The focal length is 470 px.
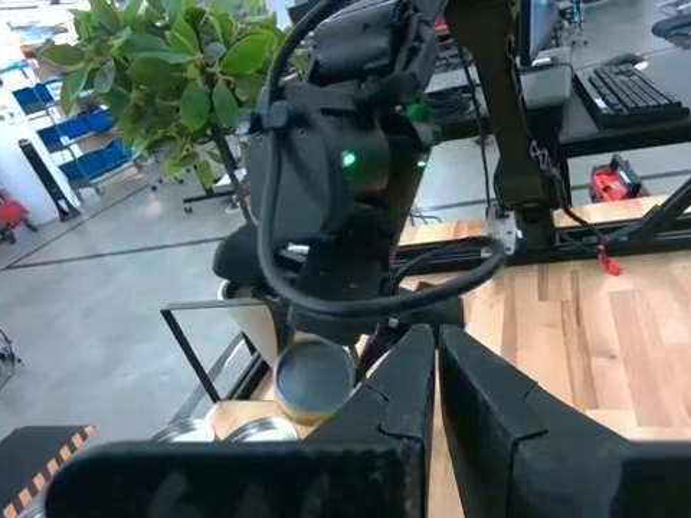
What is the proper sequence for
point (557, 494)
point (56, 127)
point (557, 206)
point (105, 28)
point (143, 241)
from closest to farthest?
1. point (557, 494)
2. point (105, 28)
3. point (557, 206)
4. point (143, 241)
5. point (56, 127)

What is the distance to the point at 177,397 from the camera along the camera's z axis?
2.214m

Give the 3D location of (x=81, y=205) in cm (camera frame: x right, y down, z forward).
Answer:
(-319.1, -65.7, 599.6)

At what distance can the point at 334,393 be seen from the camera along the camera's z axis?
0.365 meters

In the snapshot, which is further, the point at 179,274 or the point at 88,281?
the point at 88,281

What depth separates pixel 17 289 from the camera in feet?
14.072

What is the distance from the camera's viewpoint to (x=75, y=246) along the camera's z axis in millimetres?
4958

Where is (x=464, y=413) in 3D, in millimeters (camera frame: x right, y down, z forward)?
(20, 26, 77)

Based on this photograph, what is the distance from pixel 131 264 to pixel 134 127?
3.832m

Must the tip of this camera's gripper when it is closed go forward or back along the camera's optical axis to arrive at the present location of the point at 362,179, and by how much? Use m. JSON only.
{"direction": "forward", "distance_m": 0.147}

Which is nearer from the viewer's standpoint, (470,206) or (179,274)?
(470,206)

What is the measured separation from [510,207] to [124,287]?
137.20 inches

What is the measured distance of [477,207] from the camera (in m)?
2.871

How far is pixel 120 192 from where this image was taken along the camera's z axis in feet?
20.185

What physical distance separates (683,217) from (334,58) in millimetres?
597

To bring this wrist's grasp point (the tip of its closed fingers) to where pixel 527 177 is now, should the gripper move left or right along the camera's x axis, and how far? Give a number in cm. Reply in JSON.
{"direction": "right", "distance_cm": 22.0}

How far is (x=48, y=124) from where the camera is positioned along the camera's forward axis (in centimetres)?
560.6

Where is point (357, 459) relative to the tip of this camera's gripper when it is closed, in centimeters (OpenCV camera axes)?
(-2.0, -0.5, -7.3)

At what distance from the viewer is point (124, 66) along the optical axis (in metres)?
0.420

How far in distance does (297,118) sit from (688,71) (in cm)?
118.9

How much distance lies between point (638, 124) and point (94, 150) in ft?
20.541

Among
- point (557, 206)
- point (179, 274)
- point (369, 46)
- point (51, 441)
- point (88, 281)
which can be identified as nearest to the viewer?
point (369, 46)

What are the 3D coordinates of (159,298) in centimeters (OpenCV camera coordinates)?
(-122.8, 26.4, 323.0)

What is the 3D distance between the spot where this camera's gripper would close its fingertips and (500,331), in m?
0.500

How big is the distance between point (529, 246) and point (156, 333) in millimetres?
2597

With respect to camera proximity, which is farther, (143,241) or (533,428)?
(143,241)

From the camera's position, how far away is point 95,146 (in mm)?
5900
